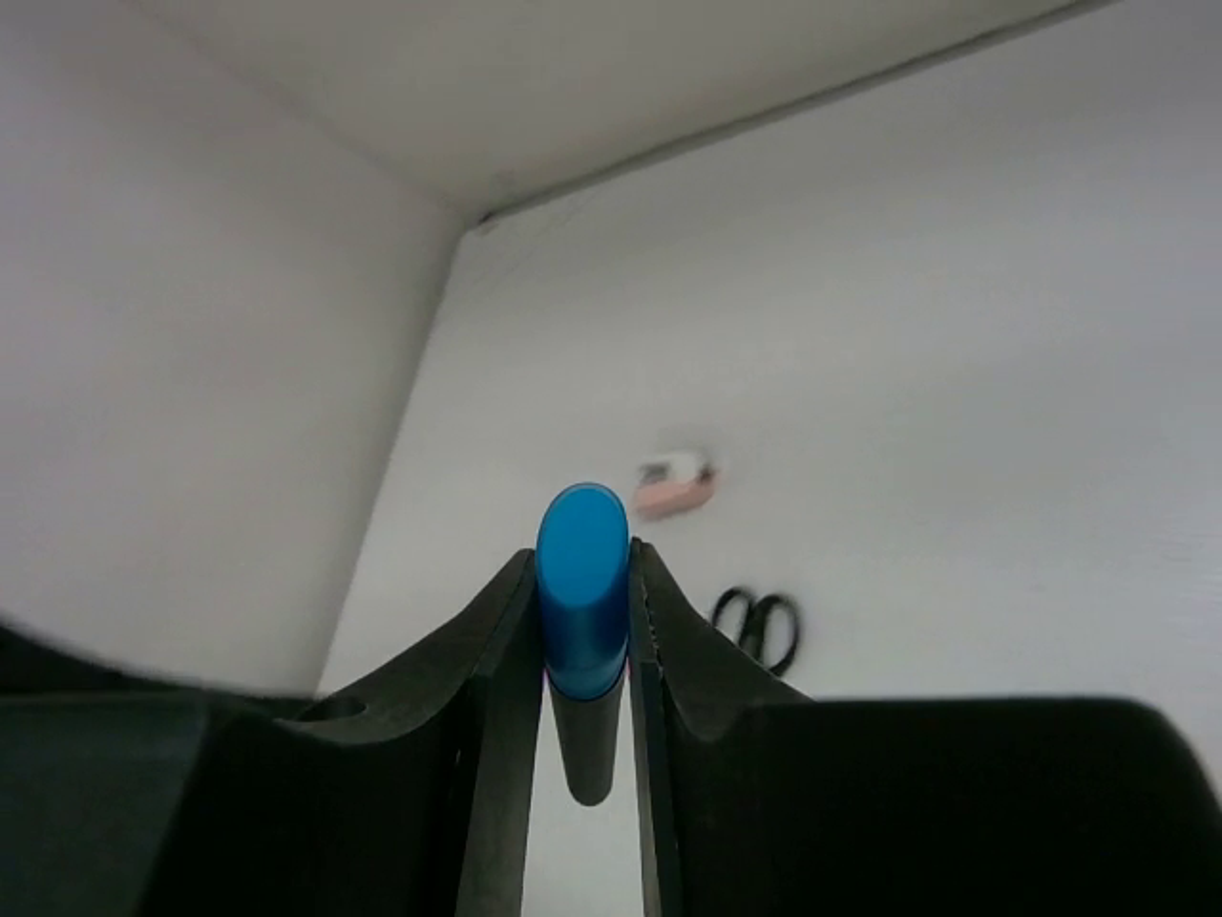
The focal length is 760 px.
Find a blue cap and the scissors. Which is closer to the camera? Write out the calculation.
Blue cap: pixel (583, 533), depth ~ 12.8 cm
Scissors: pixel (757, 610), depth ~ 46.9 cm
Comparison: 12.8 < 46.9
Closer to the camera: blue cap
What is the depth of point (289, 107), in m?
0.815
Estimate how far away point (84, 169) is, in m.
0.686
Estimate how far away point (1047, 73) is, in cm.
46.8
